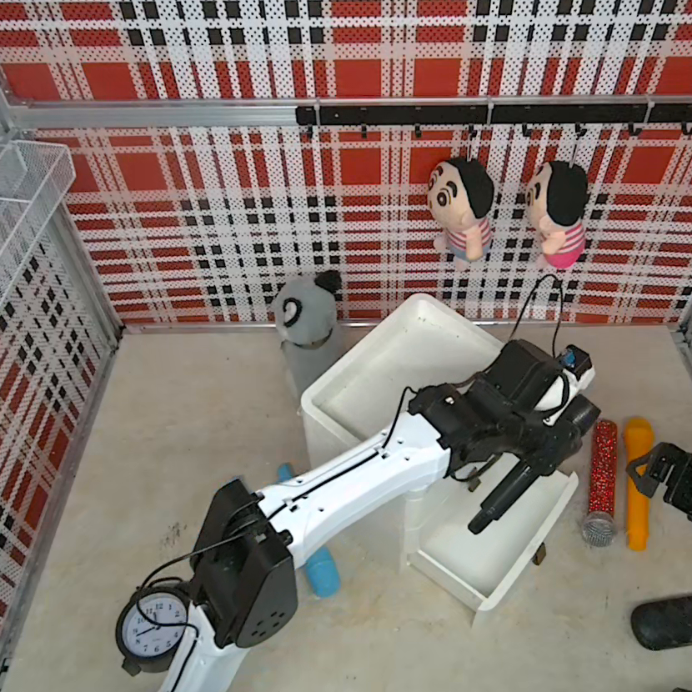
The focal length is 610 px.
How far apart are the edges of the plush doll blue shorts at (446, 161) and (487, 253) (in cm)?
16.0
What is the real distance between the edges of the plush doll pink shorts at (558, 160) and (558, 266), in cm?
16.5
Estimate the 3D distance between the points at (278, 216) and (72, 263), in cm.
37.8
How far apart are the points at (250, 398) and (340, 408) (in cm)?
42.2
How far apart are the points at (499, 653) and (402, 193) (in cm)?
74.6
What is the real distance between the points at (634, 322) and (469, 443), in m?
0.839
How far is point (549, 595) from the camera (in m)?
0.899
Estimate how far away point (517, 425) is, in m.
0.669
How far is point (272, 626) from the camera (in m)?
0.532
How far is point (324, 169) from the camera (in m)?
1.018
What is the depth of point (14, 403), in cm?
95.5
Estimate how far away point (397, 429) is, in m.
0.576
